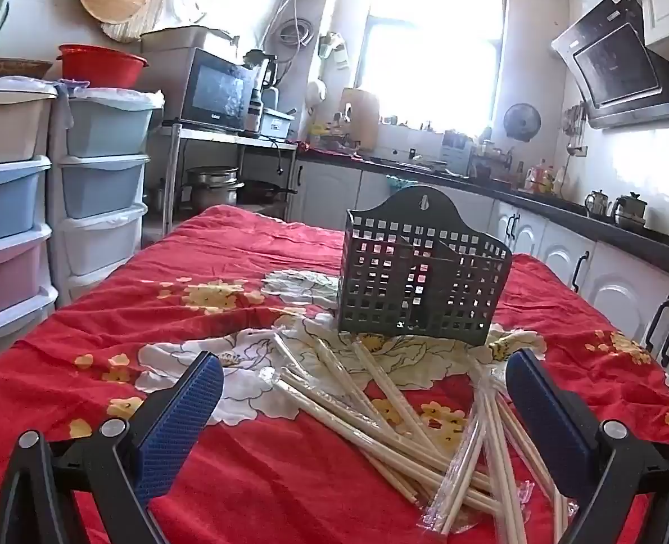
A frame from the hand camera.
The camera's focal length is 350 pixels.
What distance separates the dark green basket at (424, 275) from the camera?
The range from the camera to the dark green basket at (424, 275) is 34.7 cm.
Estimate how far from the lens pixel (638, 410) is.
The z-distance from the camera to pixel (638, 410) is 23.3 cm.
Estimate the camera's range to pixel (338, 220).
From where the picture was taken, pixel (338, 220) is about 212.7 cm away.
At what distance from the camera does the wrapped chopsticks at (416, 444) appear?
The z-distance from the camera to the wrapped chopsticks at (416, 444) is 21.1 cm.
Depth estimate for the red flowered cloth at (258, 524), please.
The range from the camera to the red flowered cloth at (258, 524) is 13.9 cm.
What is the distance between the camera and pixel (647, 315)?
Pixel (647, 315) is at a depth of 49.2 cm.
